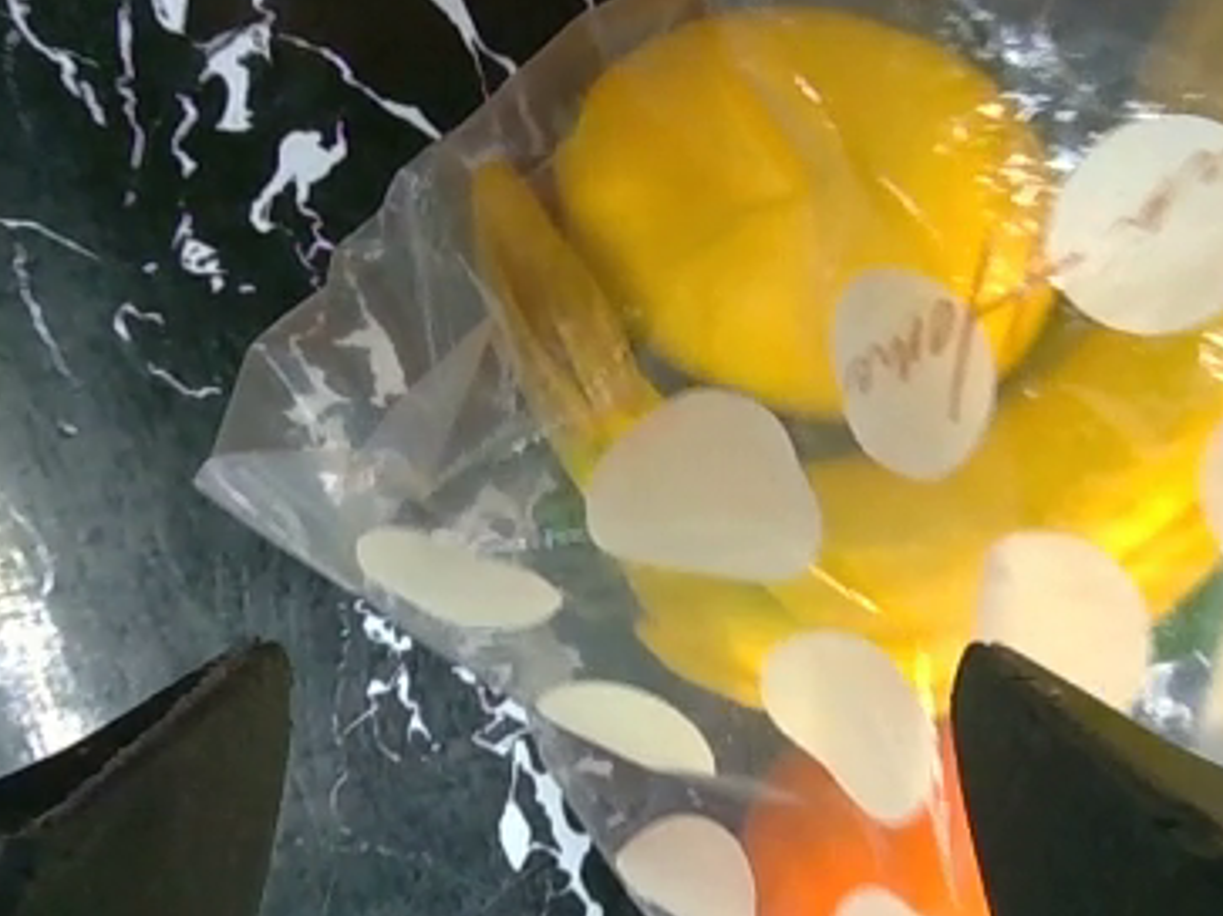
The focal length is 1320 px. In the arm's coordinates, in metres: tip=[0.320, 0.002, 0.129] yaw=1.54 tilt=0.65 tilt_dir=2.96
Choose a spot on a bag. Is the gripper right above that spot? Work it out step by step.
Bag: pixel (968, 264)
Spot straight below the gripper: (556, 470)
Gap right in the image ≈ 0.050 m
Gap up in the image ≈ 0.044 m
Image right, in the arm's axes = (cos(yaw), sin(yaw)) = (cos(1.54), sin(1.54)) = (0.031, 1.000)
Image up, in the arm's axes = (-sin(yaw), cos(yaw)) = (-1.000, 0.031)
Move = gap right × image right + gap up × image up = 0.050 × (0.031, 1.000) + 0.044 × (-1.000, 0.031) = (-0.042, 0.051) m
Target = tip + move = (0.320, 0.002) + (-0.042, 0.051) = (0.278, 0.053) m
Length of the move = √((-0.042)² + 0.051²) = 0.066 m
Lined up (within 0.02 m)? 0.066 ≥ 0.02, so no
